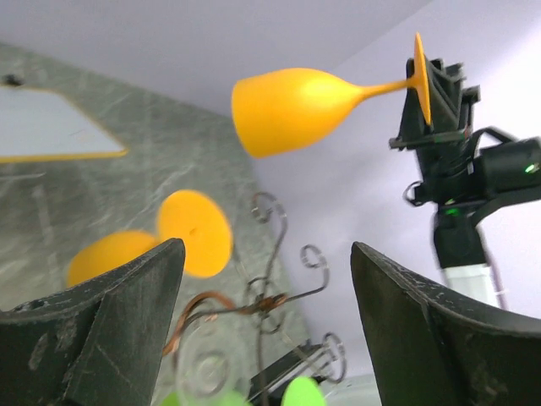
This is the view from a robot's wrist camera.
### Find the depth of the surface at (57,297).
83 millimetres.

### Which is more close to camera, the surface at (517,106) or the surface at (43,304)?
The surface at (43,304).

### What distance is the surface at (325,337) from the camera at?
942 millimetres.

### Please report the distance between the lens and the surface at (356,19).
779 millimetres.

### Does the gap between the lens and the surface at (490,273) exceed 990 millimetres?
No.

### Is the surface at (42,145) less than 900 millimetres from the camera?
Yes.

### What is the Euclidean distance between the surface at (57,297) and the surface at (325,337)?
955 millimetres.

